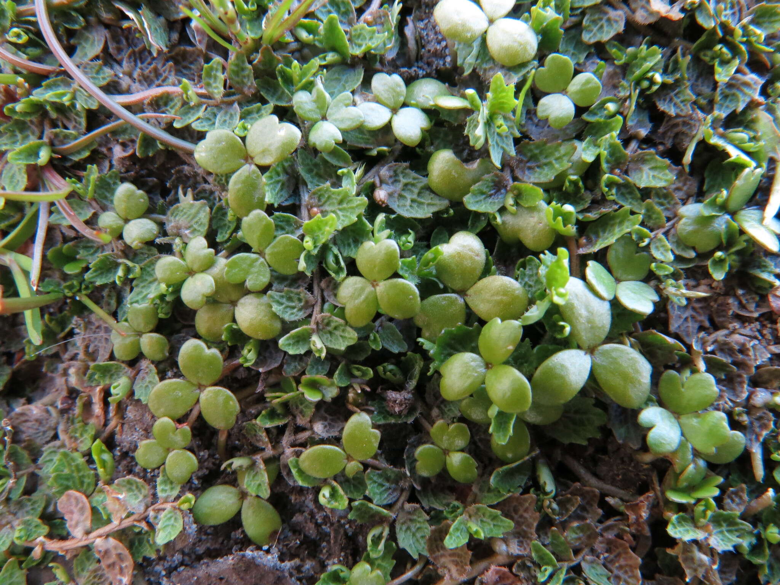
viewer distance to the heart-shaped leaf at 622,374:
45 mm
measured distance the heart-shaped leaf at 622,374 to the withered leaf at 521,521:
15 mm
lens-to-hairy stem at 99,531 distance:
51 mm
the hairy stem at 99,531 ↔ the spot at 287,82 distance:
44 mm
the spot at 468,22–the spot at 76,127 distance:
40 mm
